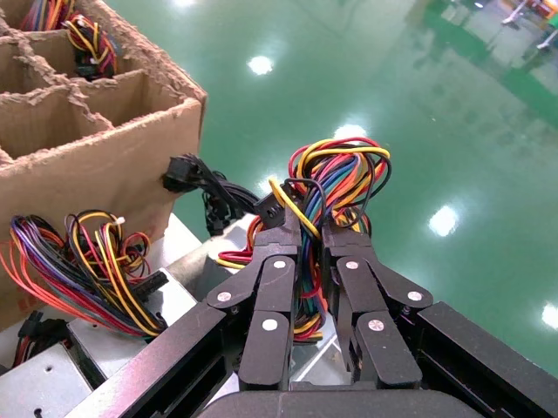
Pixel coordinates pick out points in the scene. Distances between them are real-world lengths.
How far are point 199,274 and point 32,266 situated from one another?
0.539 ft

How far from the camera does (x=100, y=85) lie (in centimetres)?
41.5

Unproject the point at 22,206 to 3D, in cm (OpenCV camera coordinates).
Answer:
(-21.7, -0.2, 32.2)

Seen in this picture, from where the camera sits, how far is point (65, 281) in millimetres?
263

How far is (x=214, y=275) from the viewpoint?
0.360 m

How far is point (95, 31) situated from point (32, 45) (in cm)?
7.4

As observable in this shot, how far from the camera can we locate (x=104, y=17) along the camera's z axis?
461 mm

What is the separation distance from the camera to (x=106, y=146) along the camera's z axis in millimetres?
348

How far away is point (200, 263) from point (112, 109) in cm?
20.8

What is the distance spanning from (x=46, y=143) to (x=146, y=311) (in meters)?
0.243

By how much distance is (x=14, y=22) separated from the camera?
0.453 metres

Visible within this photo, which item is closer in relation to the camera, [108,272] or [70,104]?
[108,272]

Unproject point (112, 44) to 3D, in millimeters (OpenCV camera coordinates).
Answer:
(-197, -195, 453)

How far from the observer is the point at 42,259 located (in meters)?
0.267

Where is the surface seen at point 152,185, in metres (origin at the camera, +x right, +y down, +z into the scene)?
(-0.146, -0.026, 0.438)

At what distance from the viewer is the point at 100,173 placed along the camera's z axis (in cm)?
36.5

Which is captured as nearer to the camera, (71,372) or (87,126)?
(71,372)

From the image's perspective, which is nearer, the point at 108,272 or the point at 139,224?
the point at 108,272

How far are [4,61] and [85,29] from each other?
0.090 metres

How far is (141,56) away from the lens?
0.445m

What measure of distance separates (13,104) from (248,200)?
239 mm
